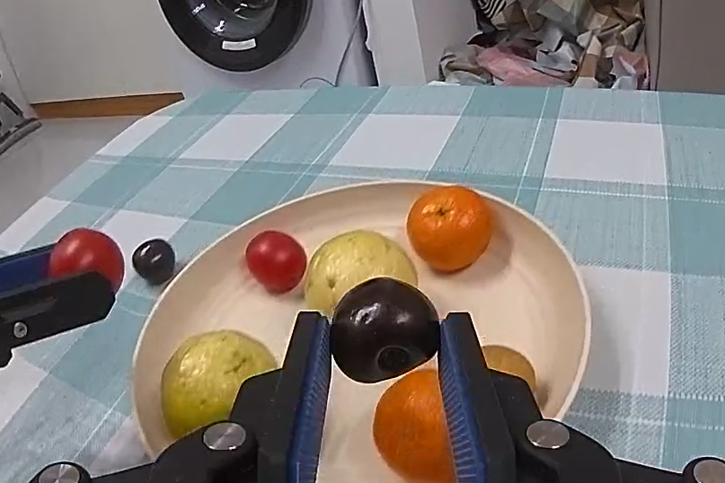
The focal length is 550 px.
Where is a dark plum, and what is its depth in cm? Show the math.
Pixel: (385, 328)
Edge pixels: (359, 285), (403, 373)
Span in pixels = √((403 − 359)² + (373 − 285)²) = 98 px
True span ≈ 2.2 cm
Depth = focal length × true span / span in pixels = 550 × 2.2 / 98 = 12.3 cm
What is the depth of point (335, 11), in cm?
127.0
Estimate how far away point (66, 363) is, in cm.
26.7
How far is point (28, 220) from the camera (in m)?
0.43
